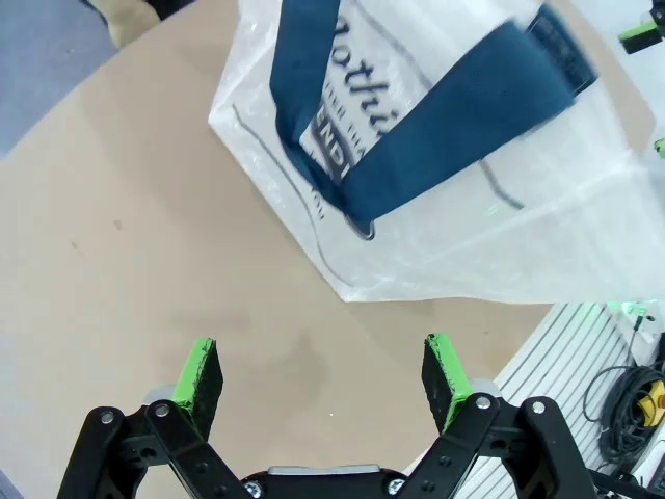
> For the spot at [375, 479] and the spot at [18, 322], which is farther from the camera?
spot at [18, 322]
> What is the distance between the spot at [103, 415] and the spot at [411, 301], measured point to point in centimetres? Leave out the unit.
34.2
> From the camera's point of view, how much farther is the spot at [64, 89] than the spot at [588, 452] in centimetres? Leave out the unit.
55.6
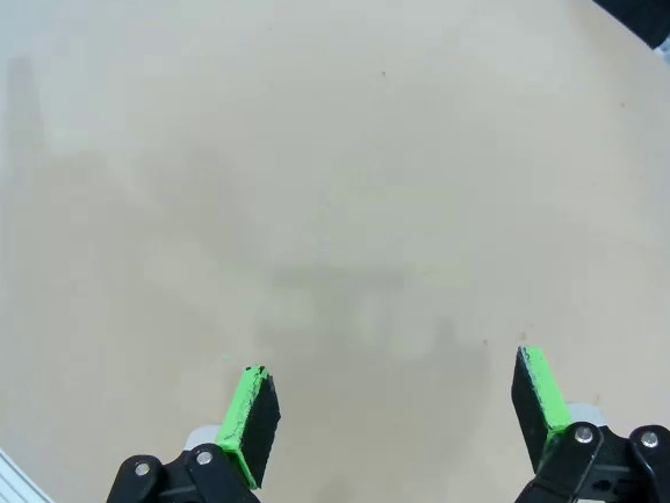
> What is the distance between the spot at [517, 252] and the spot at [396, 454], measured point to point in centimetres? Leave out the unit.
15.2
